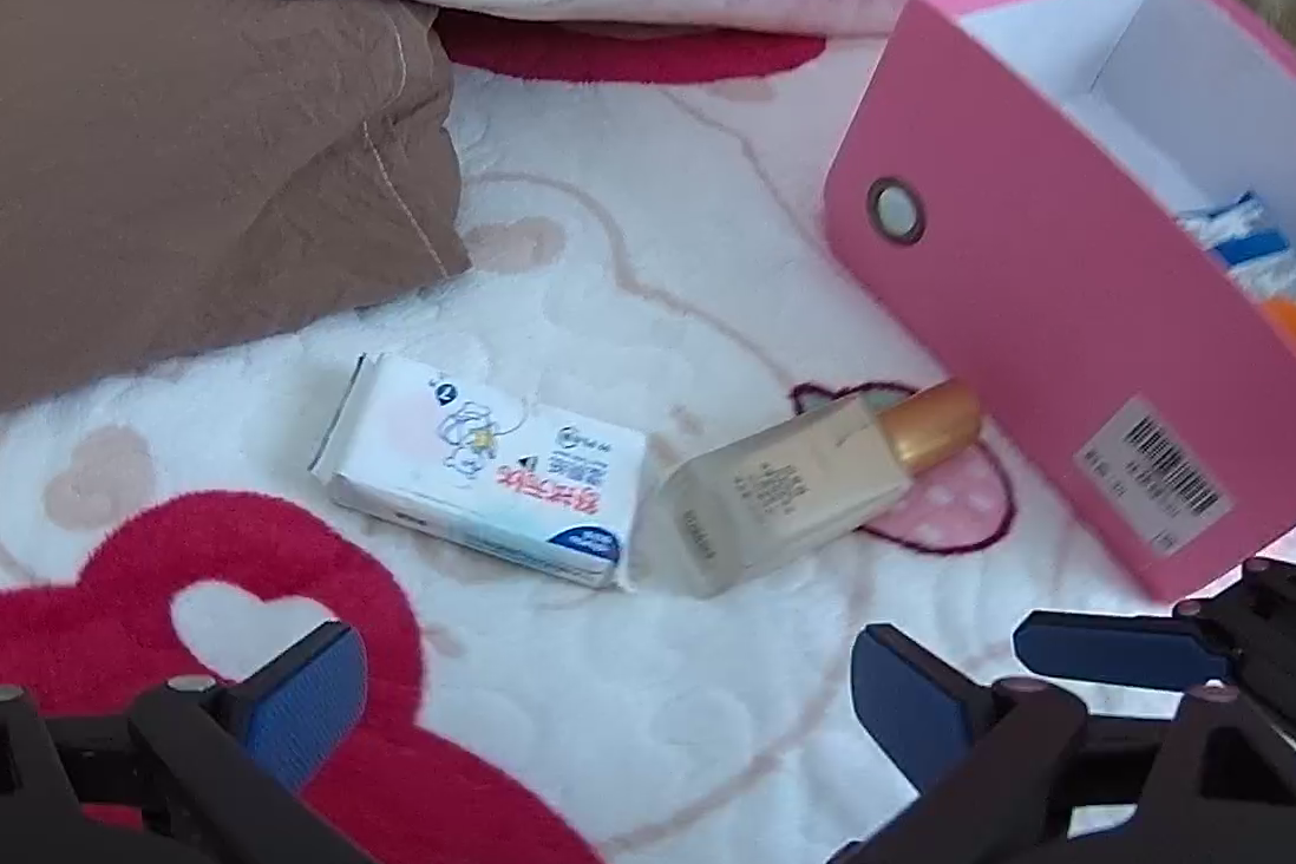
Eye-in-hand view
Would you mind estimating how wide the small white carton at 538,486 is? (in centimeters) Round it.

Around 4 centimeters across.

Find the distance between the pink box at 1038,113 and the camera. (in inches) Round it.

I'd say 9 inches.

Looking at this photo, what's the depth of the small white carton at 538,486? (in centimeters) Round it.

The camera is 23 centimeters from the small white carton at 538,486.

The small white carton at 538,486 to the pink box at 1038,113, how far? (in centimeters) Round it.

I'd say 18 centimeters.

